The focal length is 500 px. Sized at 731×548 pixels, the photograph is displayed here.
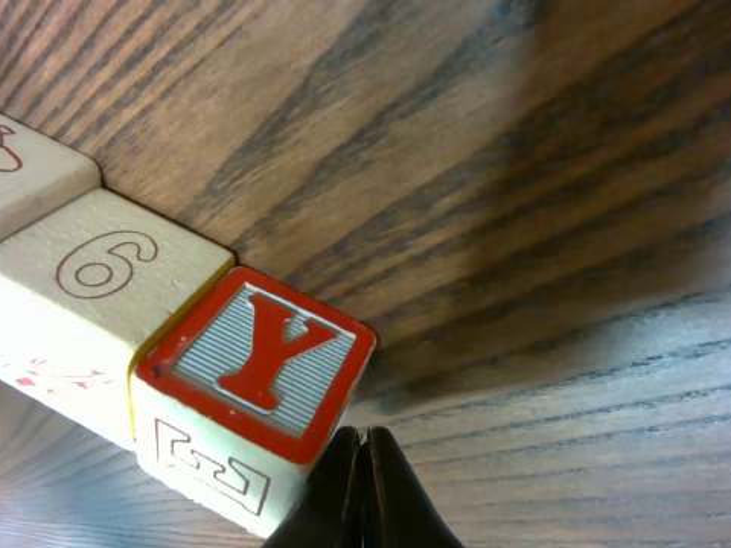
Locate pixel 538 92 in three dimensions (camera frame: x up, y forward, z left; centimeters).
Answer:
(2.1, 5.7, -2.0)

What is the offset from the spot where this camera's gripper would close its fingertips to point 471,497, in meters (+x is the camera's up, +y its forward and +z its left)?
(-0.015, 0.015, -0.025)

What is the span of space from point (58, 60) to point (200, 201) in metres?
0.032

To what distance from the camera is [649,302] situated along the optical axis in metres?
0.067

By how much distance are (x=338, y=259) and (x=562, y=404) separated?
45 mm

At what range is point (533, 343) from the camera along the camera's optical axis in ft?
0.258

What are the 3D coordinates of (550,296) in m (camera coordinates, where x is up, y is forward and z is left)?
(-0.003, 0.073, -0.027)

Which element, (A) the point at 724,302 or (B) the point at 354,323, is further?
(B) the point at 354,323

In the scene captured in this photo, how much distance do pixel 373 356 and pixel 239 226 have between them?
0.114ft

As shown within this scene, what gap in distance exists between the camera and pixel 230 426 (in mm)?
71

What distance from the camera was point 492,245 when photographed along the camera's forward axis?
7.1 cm

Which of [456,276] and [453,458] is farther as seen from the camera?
[453,458]

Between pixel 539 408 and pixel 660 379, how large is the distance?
0.020 meters

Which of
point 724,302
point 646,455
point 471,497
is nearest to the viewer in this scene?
point 724,302

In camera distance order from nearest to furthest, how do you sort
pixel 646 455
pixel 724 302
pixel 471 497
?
pixel 724 302
pixel 646 455
pixel 471 497

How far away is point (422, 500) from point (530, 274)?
0.035 metres

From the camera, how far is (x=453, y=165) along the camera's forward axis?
0.218 feet

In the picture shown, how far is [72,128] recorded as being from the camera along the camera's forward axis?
8.9cm

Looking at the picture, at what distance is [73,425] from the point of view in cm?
17.4

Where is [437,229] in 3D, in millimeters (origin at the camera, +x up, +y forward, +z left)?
(7, 73, -11)

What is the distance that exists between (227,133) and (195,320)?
3.1 centimetres

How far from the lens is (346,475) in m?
0.072

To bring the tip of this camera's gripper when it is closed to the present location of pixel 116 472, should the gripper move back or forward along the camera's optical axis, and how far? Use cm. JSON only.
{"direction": "forward", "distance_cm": 9.1}

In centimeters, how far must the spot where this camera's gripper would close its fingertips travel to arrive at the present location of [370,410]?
1.1

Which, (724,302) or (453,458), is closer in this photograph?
(724,302)

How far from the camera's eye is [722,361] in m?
0.069

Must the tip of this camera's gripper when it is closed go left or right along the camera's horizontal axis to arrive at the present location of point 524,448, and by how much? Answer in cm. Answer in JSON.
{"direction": "right", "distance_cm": 3.1}
